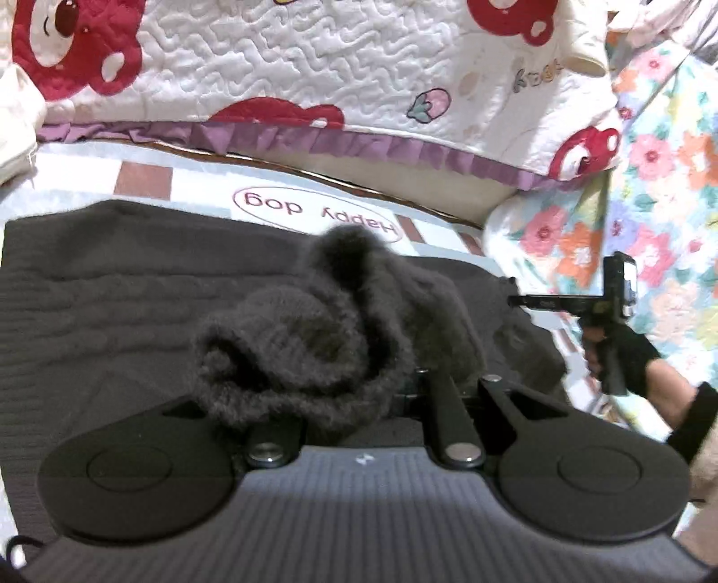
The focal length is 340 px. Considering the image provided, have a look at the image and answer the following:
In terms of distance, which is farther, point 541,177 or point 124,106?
point 541,177

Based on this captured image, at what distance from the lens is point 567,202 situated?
2.427 ft

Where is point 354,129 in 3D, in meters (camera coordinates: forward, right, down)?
(0.461, -0.013, -0.223)

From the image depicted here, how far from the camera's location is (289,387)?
81 mm

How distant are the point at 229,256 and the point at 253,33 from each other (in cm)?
26.9

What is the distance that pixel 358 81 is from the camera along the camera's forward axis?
0.403 m

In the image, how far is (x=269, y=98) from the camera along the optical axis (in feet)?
1.237

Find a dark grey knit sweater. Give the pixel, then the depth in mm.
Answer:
(112, 314), 192 mm

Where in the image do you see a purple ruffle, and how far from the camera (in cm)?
(299, 142), 44.9 cm

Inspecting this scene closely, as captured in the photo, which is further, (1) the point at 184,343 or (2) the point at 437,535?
(1) the point at 184,343

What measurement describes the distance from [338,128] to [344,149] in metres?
0.039

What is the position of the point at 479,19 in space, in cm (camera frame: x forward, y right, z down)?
(37.0, 17.5, -39.2)

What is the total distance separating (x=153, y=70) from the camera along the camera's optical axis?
280 mm

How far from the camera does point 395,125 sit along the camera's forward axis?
0.480 meters

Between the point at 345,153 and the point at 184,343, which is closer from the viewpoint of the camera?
the point at 184,343

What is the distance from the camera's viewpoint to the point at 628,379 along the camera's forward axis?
1.059 ft

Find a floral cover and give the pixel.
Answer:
(664,202)

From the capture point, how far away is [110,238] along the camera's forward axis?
0.222 m

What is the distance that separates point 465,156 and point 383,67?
240 mm

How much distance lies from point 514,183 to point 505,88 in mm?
218

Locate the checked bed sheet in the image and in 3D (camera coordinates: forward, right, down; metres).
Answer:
(144,180), at (0.303, -0.242, -0.111)
